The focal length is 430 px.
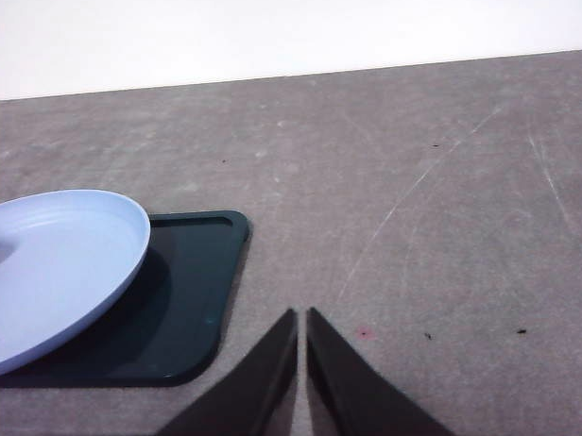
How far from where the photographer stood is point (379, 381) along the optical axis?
0.081 m

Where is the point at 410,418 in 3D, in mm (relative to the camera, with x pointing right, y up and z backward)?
(19, -33, -69)

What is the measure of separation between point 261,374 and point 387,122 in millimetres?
467

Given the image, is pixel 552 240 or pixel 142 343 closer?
pixel 142 343

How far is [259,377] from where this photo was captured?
0.273 feet

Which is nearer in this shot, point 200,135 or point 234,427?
point 234,427

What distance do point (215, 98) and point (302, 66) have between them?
15.5 cm

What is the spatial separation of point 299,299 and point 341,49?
51.2 cm

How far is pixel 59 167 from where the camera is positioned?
0.502 metres

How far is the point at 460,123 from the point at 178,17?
45.6 centimetres

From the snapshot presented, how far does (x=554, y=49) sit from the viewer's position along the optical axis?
25.86 inches

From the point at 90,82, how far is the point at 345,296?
648mm

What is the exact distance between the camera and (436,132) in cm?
47.5

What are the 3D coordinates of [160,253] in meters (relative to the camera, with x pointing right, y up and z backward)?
(-0.103, -0.028, -0.339)

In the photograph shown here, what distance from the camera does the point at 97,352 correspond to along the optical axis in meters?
0.263

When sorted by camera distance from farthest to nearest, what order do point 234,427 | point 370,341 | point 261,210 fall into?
point 261,210
point 370,341
point 234,427

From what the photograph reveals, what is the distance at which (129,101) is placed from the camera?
68.3 centimetres

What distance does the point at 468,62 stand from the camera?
66.5cm

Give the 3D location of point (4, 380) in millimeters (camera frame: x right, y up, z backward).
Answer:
(-168, -96, -254)

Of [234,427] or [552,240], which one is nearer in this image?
[234,427]

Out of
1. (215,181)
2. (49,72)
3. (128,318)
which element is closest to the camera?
(128,318)

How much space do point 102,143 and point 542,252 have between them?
1.630 ft

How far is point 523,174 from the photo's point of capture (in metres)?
0.384
